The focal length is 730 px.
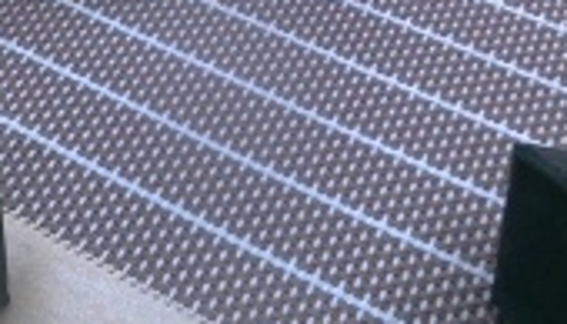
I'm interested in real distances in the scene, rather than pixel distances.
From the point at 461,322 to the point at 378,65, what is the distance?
0.149 feet

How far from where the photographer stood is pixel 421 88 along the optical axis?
0.127 metres

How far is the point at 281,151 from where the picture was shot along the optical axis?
118 mm

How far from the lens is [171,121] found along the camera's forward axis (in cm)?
11.8

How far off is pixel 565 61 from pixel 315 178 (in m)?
0.051

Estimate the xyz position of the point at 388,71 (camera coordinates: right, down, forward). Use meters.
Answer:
(0.018, -0.016, 0.128)

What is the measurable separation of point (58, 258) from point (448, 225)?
0.059 metres

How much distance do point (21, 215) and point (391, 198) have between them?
2.26 inches

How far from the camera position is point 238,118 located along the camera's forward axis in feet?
0.393

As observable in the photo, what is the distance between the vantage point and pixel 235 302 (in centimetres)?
10.5

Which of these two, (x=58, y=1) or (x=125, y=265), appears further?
(x=58, y=1)

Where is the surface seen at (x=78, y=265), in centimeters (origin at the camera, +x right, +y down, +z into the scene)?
(-3.0, 1.5, 10.5)

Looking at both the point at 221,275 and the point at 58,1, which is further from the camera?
the point at 58,1

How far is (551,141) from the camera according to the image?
12.5 cm

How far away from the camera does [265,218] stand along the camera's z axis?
0.112 metres

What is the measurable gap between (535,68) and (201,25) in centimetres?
5.8

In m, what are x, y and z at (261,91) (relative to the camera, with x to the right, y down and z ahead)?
(-0.004, -0.012, 0.123)

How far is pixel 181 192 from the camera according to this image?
0.368 feet

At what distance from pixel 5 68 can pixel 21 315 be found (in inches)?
1.72

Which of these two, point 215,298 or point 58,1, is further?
point 58,1

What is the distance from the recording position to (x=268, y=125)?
0.393 ft
